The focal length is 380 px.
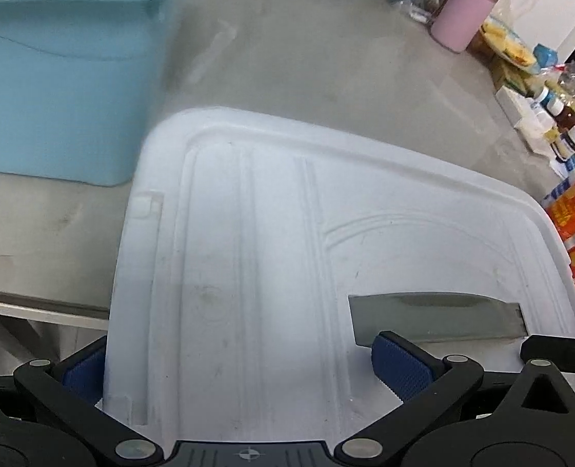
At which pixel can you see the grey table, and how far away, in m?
(307, 45), 0.466 m

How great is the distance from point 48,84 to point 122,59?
0.154 ft

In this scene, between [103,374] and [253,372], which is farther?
[253,372]

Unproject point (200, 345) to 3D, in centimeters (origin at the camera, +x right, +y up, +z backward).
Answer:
(-2.8, -3.6, -11.8)

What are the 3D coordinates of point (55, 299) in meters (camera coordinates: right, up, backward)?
(-0.148, -0.041, -0.213)

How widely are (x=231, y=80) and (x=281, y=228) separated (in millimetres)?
272

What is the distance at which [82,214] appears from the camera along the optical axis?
9.73 inches

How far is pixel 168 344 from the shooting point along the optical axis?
112mm

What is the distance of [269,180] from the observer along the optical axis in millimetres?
169

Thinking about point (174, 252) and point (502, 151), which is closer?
point (174, 252)

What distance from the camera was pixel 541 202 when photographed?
0.453 metres

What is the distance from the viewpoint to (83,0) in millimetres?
127

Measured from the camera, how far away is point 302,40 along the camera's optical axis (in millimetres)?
470

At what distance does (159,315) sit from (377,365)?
0.251 feet

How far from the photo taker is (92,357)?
0.099 meters

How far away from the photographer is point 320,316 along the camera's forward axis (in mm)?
144

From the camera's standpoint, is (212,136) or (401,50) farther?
(401,50)

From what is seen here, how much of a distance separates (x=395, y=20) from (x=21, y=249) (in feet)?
2.335
